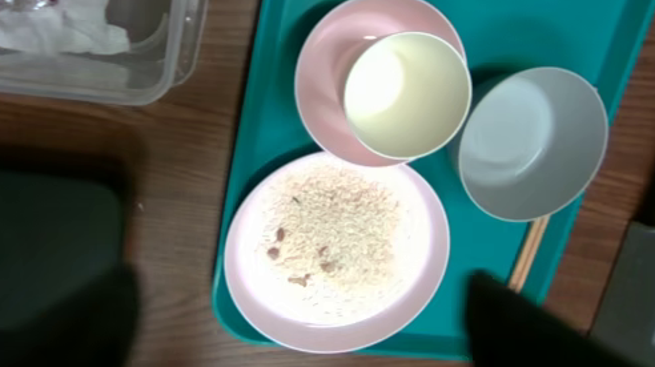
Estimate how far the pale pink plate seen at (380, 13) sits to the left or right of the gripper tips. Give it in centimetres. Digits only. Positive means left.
-5.0
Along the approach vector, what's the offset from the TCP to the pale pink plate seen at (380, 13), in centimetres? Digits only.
22.1
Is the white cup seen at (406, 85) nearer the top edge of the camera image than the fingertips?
yes
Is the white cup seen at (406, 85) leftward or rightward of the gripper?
right
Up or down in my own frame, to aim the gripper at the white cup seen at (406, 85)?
down
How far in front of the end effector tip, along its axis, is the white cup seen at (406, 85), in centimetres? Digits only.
22.9
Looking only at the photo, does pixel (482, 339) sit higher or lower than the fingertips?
lower
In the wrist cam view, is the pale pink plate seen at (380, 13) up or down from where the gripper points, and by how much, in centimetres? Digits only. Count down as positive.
-1.7
